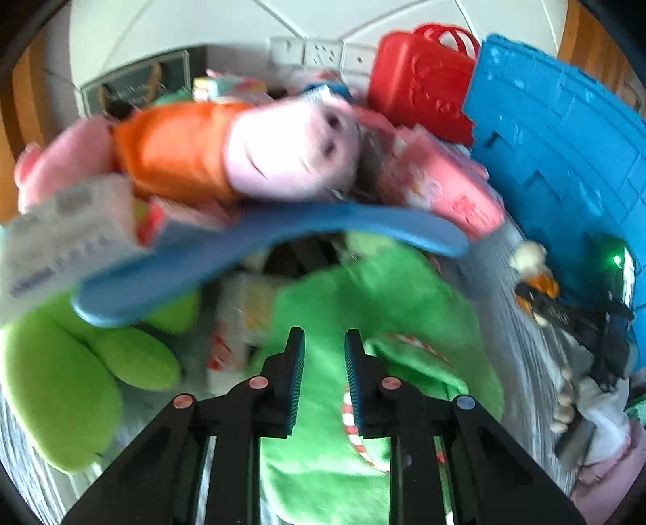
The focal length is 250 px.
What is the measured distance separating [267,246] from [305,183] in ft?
0.136

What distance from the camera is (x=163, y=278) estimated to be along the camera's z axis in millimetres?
99

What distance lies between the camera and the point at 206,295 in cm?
16.7

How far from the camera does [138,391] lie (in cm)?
13.5

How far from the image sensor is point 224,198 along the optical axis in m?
0.150

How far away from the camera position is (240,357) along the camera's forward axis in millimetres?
154

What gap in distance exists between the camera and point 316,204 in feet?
0.571

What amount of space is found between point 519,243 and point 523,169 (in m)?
0.115

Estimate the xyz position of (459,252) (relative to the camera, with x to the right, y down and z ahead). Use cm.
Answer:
(10.3, -1.5, 16.3)

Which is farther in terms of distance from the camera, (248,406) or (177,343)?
(177,343)

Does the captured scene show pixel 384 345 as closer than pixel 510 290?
Yes

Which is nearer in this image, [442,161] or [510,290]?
[442,161]

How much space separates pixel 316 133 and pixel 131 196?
0.377 ft

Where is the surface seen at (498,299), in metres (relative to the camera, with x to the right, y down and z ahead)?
(0.201, 0.031, 0.229)

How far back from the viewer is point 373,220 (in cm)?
16.9

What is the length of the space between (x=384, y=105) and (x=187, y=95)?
0.363m

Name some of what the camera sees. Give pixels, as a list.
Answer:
- lime green plush [60,383]

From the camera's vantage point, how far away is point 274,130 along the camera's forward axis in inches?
4.32
